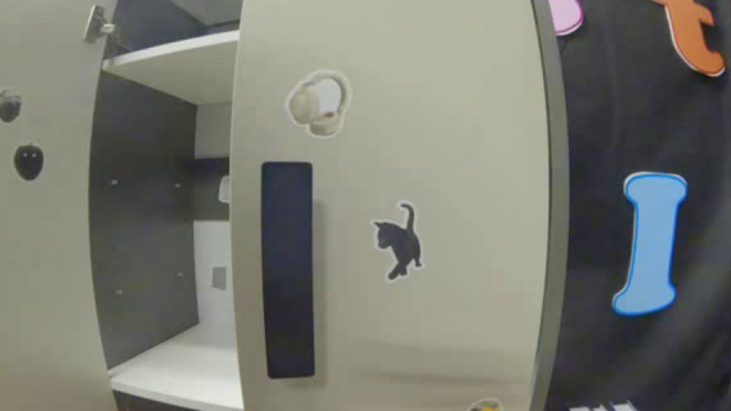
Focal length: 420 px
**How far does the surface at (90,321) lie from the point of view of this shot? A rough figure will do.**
384 mm

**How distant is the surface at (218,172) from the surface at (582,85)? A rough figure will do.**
682 mm

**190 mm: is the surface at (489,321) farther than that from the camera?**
Yes

